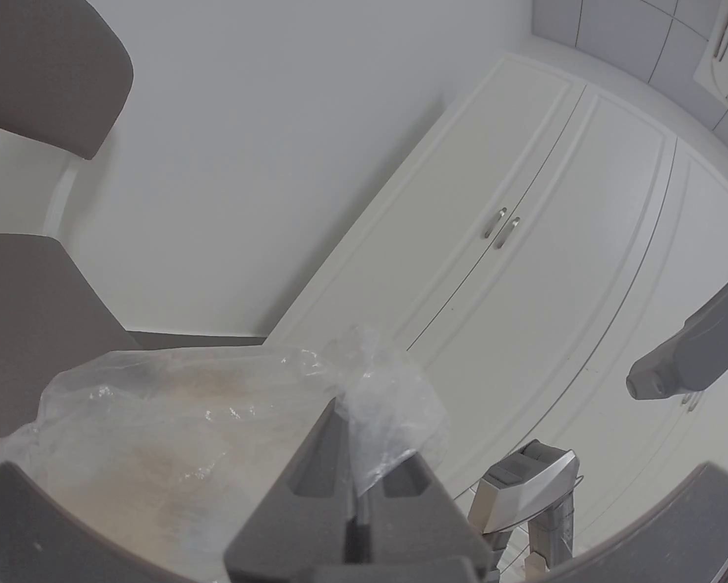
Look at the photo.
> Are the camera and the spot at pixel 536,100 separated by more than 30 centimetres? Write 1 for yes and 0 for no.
1
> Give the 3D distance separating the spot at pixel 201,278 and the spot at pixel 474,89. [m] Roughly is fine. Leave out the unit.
1.19
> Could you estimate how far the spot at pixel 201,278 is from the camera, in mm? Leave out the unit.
757
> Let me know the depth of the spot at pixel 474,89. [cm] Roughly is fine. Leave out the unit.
72
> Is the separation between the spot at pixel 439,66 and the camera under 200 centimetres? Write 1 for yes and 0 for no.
1
